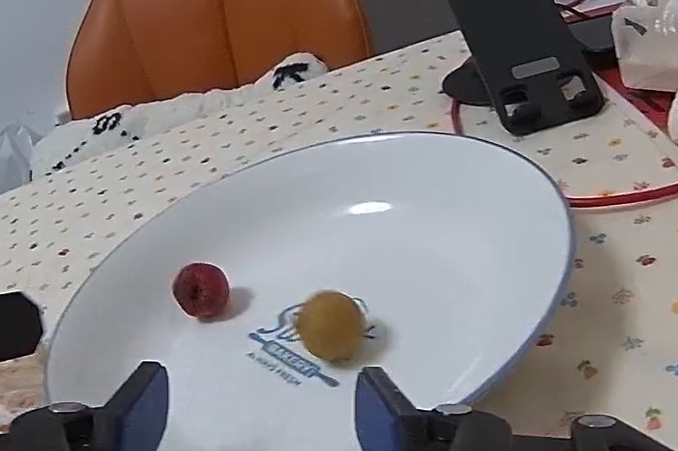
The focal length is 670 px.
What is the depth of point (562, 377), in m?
0.201
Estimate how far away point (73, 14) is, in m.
1.728
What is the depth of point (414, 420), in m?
0.100
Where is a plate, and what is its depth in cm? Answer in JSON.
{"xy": [450, 236], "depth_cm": 27.3}
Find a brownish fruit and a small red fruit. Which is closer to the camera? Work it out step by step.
Brownish fruit: pixel (330, 324), depth ≈ 23.4 cm
Small red fruit: pixel (202, 289), depth ≈ 28.7 cm
Comparison: 23.4 < 28.7
Answer: brownish fruit
